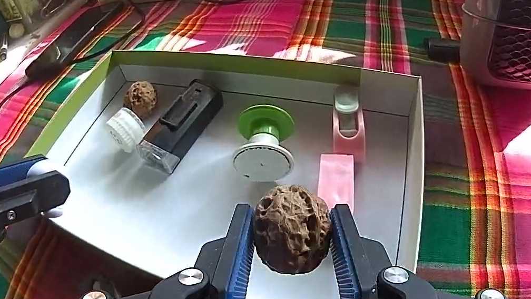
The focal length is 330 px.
Q1. What's the camera depth reading for the plaid cloth seen at (529, 225) (inches)? No need to be exact.
A1. ~6 inches

Q2. For the walnut seen at (292, 227), is its width over 1.5 inches? Yes or no?
A2. no

Q3. Which is the more distant of the green-rimmed box seen at (148, 218) and the walnut seen at (292, 227)?
A3. the green-rimmed box

